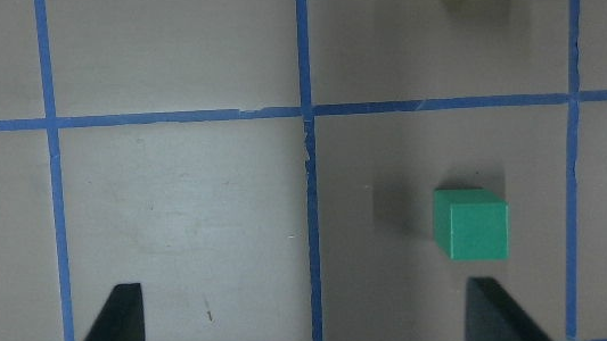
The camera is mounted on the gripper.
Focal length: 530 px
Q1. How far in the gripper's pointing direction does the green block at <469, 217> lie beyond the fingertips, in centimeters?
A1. 27.6 cm

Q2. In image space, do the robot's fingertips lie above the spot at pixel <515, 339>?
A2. yes

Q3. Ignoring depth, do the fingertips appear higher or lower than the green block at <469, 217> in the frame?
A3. lower

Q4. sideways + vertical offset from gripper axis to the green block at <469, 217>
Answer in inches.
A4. 6.3 in right; 2.7 in down

